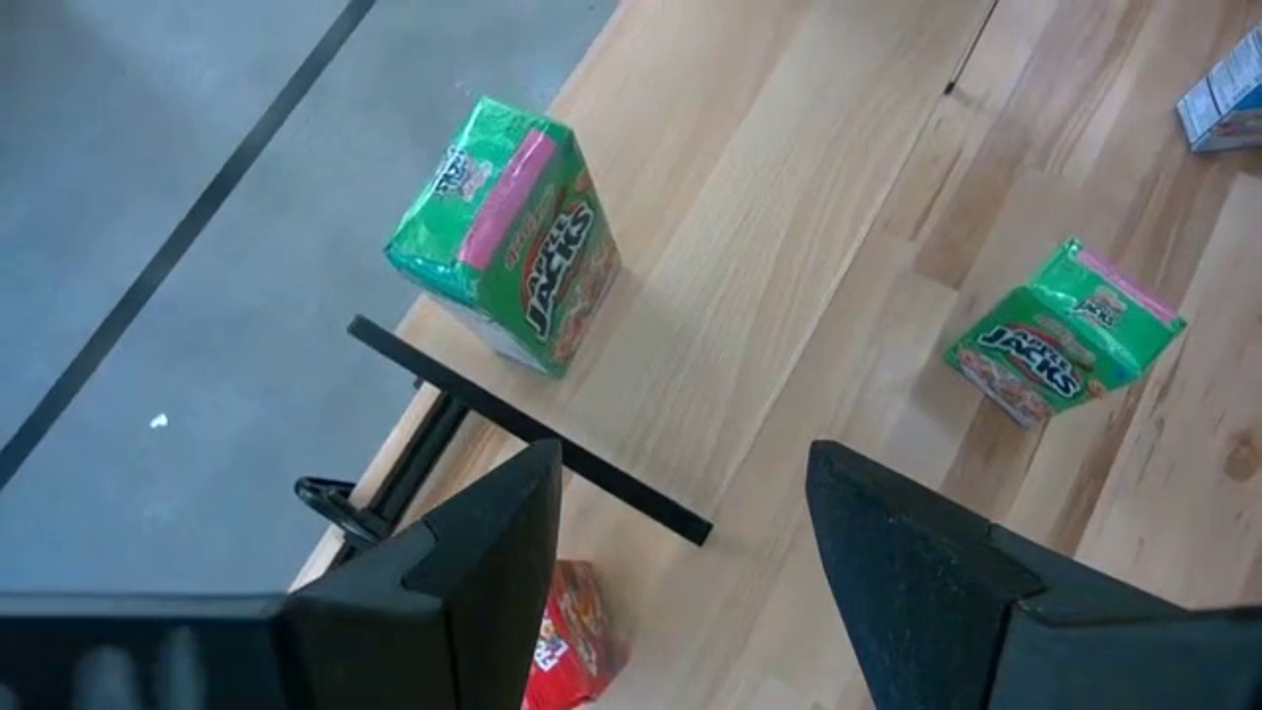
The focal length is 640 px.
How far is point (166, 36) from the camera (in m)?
1.829
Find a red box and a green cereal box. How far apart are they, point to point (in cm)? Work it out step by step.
Red box: pixel (580, 649), depth ≈ 33.0 cm
Green cereal box: pixel (1071, 338), depth ≈ 33.6 cm
Offset across the image ≈ 30.6 cm
Depth offset = 33.6 - 33.0 = 0.6 cm
Straight-line distance = sqrt(offset across the image^2 + depth offset^2) = sqrt(30.6^2 + 0.6^2) = 30.6 cm
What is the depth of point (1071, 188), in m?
0.473
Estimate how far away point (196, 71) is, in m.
1.775
